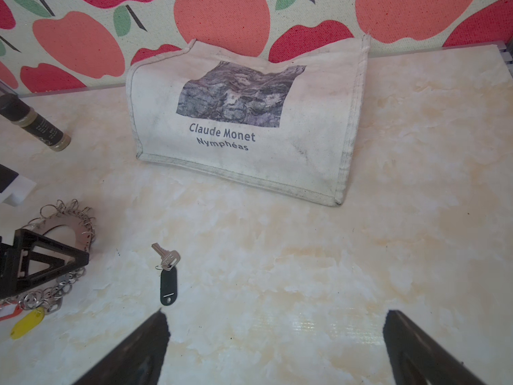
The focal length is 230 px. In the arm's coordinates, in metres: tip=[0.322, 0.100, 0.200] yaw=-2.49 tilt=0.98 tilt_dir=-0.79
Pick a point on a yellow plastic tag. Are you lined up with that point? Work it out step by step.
Yellow plastic tag: at (34, 318)
Spot straight below the gripper: (305, 326)
Gap right in the image ≈ -0.382 m
Gap up in the image ≈ 0.012 m
Image right, in the arm's axes = (cos(yaw), sin(yaw)) = (cos(-2.49), sin(-2.49)) = (-0.795, -0.606)
Image up, in the arm's axes = (-sin(yaw), cos(yaw)) = (0.606, -0.795)
Move = gap right × image right + gap up × image up = -0.382 × (-0.795, -0.606) + 0.012 × (0.606, -0.795) = (0.311, 0.222) m
New position = tip + move = (0.322, 0.100) + (0.311, 0.222) = (0.633, 0.322) m
Length of the move = √(0.311² + 0.222²) = 0.382 m
Lined up (within 0.02 m)? 0.382 ≥ 0.02, so no
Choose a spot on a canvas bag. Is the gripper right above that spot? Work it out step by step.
Canvas bag: at (250, 120)
Spot straight below the gripper: (305, 326)
Gap right in the image ≈ -0.052 m
Gap up in the image ≈ 0.224 m
Image right, in the arm's axes = (cos(yaw), sin(yaw)) = (cos(-2.49), sin(-2.49)) = (-0.795, -0.606)
Image up, in the arm's axes = (-sin(yaw), cos(yaw)) = (0.606, -0.795)
Move = gap right × image right + gap up × image up = -0.052 × (-0.795, -0.606) + 0.224 × (0.606, -0.795) = (0.177, -0.147) m
New position = tip + move = (0.322, 0.100) + (0.177, -0.147) = (0.499, -0.047) m
Length of the move = √(0.177² + (-0.147)²) = 0.230 m
Lined up (within 0.02 m)? 0.230 ≥ 0.02, so no
